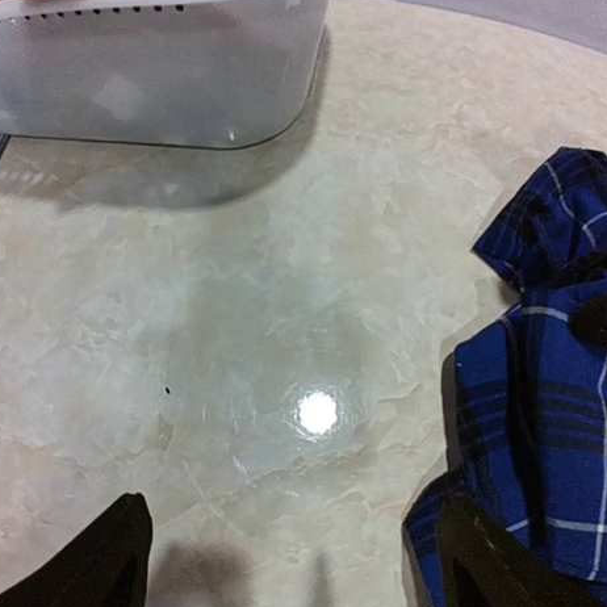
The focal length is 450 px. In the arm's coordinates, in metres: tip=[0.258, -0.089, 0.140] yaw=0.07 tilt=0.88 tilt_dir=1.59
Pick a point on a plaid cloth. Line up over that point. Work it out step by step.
Plaid cloth: at (589, 446)
Going straight down, the gripper lands at: (277, 504)
Gap right in the image ≈ 0.142 m
Gap up in the image ≈ 0.016 m
Image right, in the arm's axes = (cos(yaw), sin(yaw)) = (cos(0.07), sin(0.07)) = (0.998, 0.070)
Image up, in the arm's axes = (-sin(yaw), cos(yaw)) = (-0.070, 0.998)
Move = gap right × image right + gap up × image up = 0.142 × (0.998, 0.070) + 0.016 × (-0.070, 0.998) = (0.141, 0.026) m
New position = tip + move = (0.258, -0.089) + (0.141, 0.026) = (0.399, -0.063) m
Length of the move = √(0.141² + 0.026²) = 0.143 m
Lined up before moving (within 0.02 m)? 0.143 ≥ 0.02, so no
